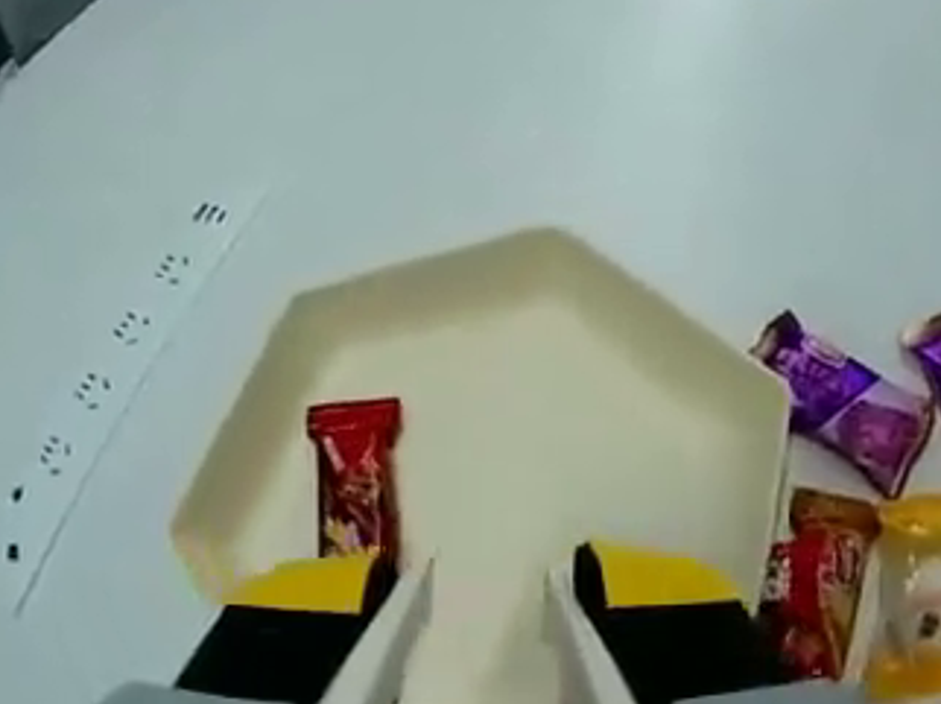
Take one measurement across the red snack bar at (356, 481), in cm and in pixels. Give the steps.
True size ~ 2.7 cm
Edge pixels: (319, 481), (393, 481)
Size in the image = 393 - 319 = 74 px
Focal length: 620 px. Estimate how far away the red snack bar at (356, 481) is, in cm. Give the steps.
Distance = focal length * true size / size in the image = 620 * 2.7 / 74 = 22.6 cm
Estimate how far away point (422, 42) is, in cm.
41.5
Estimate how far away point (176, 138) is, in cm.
41.1
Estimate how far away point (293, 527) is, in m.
0.217
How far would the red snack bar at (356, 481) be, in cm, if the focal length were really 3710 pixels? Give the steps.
Distance = focal length * true size / size in the image = 3710 * 2.7 / 74 = 135.4 cm
